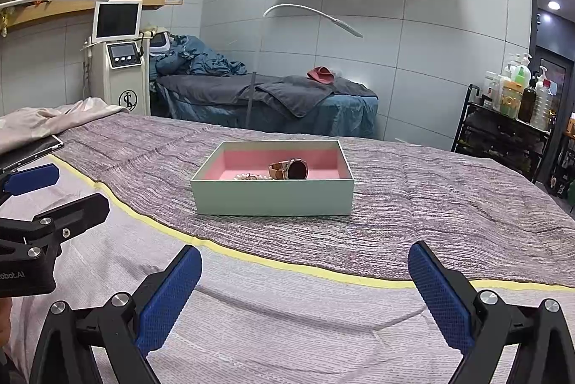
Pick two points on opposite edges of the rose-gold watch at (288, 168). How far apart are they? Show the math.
Real size: about 6.0 cm
Opposite edges: (268, 169), (307, 168)
Apparent size = sqrt((307 - 268)^2 + (169 - 168)^2) = 39 px
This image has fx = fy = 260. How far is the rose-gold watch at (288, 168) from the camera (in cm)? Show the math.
Distance = focal length * real size / apparent size = 260 * 6.0 / 39 = 40.0 cm
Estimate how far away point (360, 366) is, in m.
0.13
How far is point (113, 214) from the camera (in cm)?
27.6
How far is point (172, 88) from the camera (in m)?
1.61
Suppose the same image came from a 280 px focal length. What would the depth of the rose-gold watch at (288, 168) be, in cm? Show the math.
Distance = focal length * real size / apparent size = 280 * 6.0 / 39 = 43.1 cm
